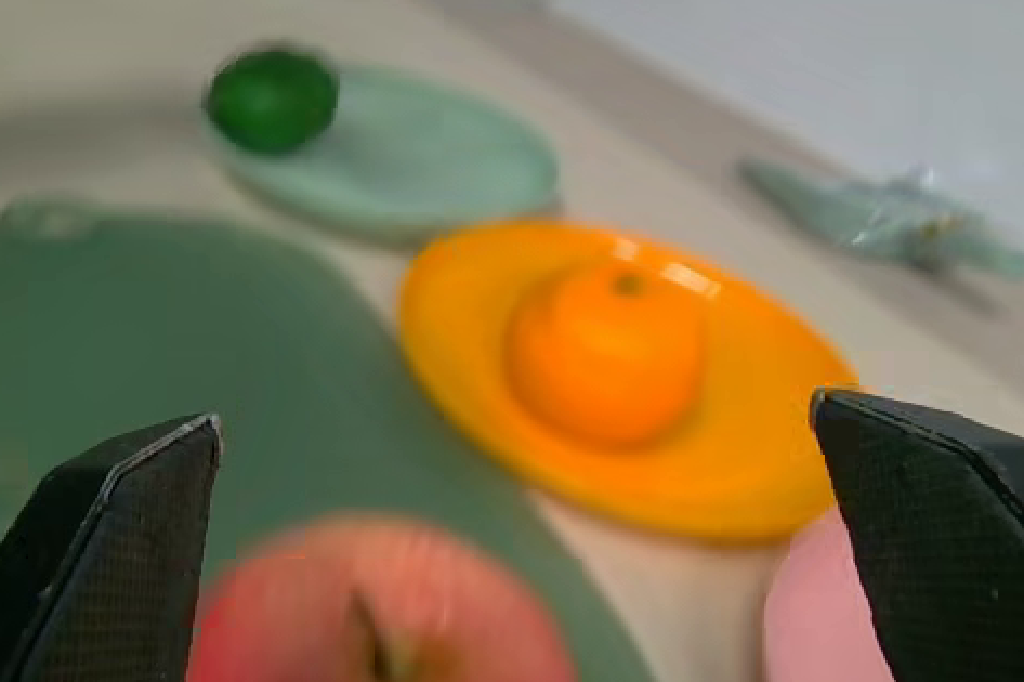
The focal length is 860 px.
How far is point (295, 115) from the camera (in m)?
0.447
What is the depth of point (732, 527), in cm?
28.7
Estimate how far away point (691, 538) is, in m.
0.285
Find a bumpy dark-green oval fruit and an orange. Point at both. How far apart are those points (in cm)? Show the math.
Bumpy dark-green oval fruit: pixel (273, 98), depth: about 44.0 cm
Orange: pixel (605, 341), depth: about 31.0 cm
Difference across the image: about 19.6 cm
Depth difference = 44.0 - 31.0 = 13.0 cm
Straight-line distance = sqrt(difference across the image^2 + depth difference^2) = sqrt(19.6^2 + 13.0^2) = 23.5 cm
